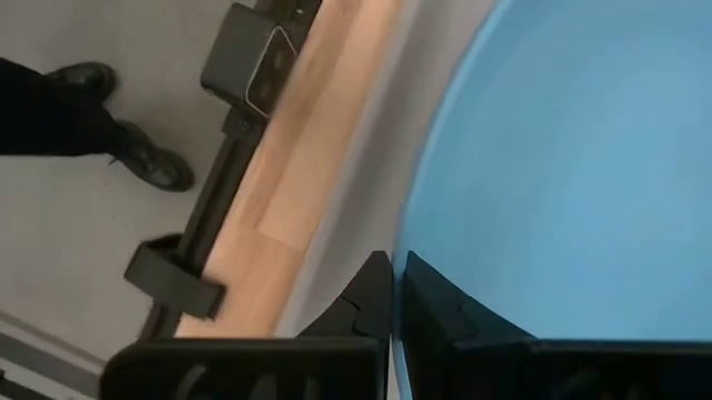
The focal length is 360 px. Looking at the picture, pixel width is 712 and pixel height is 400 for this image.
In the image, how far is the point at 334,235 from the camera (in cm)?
21.5

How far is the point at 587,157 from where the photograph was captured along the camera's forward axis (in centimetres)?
13.9

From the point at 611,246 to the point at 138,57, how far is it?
0.906 m

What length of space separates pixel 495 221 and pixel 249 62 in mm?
133

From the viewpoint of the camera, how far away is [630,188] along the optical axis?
0.145m

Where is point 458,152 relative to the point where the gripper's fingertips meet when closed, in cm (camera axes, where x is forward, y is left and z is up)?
(1.2, -2.4, 3.5)

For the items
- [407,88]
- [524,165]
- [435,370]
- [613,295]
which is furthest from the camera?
[407,88]

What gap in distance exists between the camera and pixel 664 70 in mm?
136

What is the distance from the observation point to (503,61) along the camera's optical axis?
4.61 inches

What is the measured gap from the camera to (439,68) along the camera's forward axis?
223 millimetres

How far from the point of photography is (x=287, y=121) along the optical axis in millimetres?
227

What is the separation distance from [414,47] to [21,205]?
977mm

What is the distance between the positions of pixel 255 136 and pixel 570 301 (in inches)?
7.46

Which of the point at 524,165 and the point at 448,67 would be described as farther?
the point at 448,67

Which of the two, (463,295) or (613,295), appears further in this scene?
(613,295)

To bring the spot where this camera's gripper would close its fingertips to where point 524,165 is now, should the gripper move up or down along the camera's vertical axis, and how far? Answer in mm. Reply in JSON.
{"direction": "up", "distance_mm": 32}

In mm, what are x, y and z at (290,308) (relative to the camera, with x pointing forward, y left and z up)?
(217, 40, -64)

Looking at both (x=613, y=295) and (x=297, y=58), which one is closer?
(x=613, y=295)

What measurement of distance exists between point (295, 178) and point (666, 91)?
0.186 m

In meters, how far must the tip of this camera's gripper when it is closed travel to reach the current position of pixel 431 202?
0.025

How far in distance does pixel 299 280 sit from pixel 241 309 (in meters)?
0.046

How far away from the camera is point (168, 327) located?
240mm

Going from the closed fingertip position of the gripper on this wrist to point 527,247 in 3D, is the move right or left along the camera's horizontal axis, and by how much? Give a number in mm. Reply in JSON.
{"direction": "right", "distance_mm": 56}

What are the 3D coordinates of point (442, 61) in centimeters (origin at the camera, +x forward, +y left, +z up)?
(22.2, -5.3, 8.7)

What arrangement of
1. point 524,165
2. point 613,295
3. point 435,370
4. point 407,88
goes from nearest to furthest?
1. point 435,370
2. point 524,165
3. point 613,295
4. point 407,88

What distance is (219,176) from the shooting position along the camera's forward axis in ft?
0.749

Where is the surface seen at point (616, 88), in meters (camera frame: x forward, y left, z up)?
(0.135, -0.098, 0.043)
